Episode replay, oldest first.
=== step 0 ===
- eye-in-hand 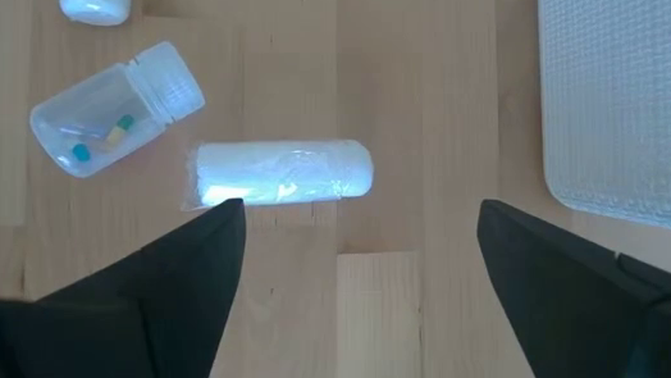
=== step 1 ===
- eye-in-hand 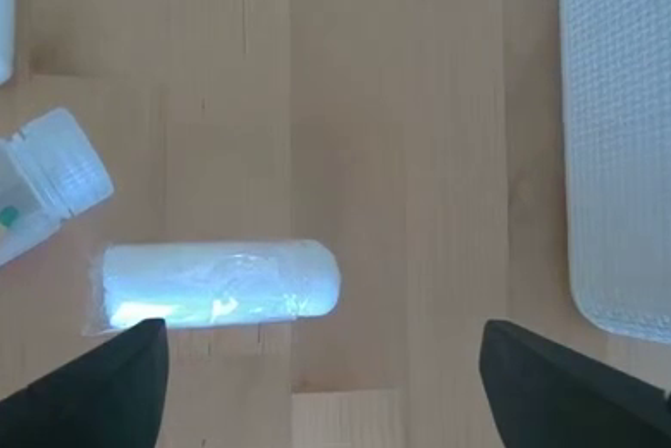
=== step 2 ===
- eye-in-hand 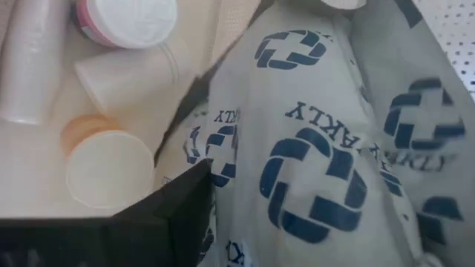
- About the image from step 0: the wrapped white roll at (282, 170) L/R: left
